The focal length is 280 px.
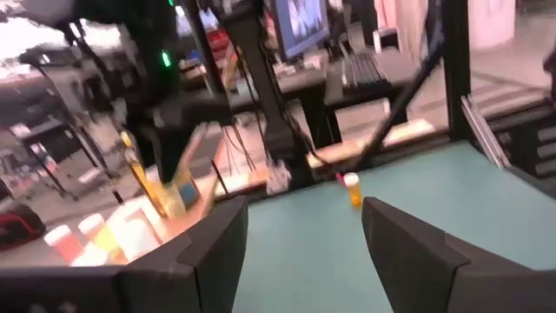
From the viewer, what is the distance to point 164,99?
0.289 m

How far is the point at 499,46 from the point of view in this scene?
11.776 feet

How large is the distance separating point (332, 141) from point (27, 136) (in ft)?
12.276

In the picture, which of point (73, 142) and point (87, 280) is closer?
point (87, 280)

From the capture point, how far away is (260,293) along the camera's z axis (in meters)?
0.436

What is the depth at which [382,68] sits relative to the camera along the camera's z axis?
1.051 metres

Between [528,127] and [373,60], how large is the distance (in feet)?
2.283

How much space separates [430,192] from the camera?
0.510 metres

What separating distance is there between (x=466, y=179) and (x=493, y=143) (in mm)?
97

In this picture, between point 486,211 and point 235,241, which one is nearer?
point 235,241

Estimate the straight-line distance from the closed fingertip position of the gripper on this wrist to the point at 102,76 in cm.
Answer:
23.6

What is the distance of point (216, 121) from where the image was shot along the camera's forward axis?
10.64 inches

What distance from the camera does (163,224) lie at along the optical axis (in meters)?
0.415

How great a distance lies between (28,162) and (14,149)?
18.4 centimetres

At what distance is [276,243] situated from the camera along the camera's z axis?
522 millimetres

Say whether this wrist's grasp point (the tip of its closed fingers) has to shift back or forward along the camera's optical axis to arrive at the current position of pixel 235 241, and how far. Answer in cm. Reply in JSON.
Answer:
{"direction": "back", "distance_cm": 2.4}

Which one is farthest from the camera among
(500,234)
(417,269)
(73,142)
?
(73,142)

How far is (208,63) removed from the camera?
40.64 inches

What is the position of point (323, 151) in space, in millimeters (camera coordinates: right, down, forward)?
(117, -20, 766)

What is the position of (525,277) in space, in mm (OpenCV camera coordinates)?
(38, 18, 43)

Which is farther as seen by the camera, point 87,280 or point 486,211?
point 486,211

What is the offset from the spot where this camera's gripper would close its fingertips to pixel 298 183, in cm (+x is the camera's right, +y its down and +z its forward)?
(3.1, 3.8, 54.0)

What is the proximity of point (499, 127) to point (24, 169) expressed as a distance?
14.552 ft

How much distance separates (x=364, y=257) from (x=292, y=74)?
874mm

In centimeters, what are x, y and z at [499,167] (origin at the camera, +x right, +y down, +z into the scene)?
(40.4, 1.5, 51.3)

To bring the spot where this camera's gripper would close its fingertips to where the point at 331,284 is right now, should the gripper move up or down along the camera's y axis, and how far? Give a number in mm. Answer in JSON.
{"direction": "down", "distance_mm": 165}

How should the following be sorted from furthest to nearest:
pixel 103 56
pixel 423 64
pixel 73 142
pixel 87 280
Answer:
1. pixel 73 142
2. pixel 423 64
3. pixel 103 56
4. pixel 87 280
